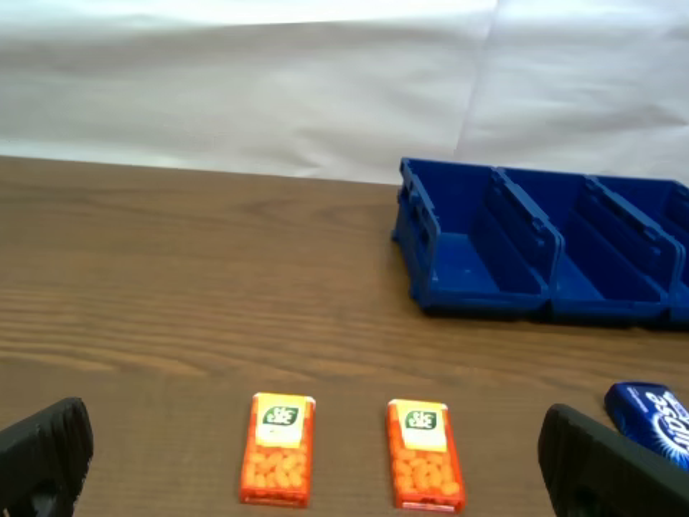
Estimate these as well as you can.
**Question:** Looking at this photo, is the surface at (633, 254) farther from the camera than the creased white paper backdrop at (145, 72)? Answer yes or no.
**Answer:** no

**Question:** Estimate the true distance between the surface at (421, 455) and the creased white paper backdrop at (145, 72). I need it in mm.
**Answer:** 501 mm

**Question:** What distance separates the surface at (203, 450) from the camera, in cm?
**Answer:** 26.3 cm

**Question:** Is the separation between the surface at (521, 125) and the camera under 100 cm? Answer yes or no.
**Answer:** yes

